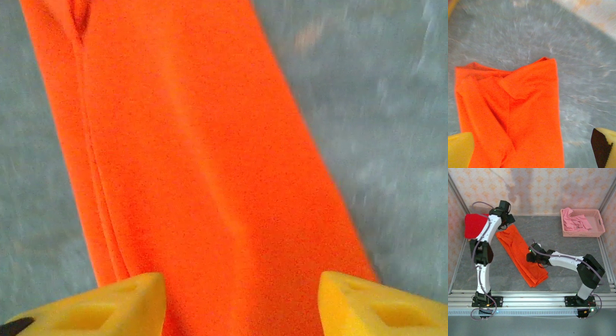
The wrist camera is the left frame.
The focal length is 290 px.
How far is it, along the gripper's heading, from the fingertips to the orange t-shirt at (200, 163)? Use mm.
97 millimetres.
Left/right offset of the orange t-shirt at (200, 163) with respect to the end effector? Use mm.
That's 25 millimetres to the left.
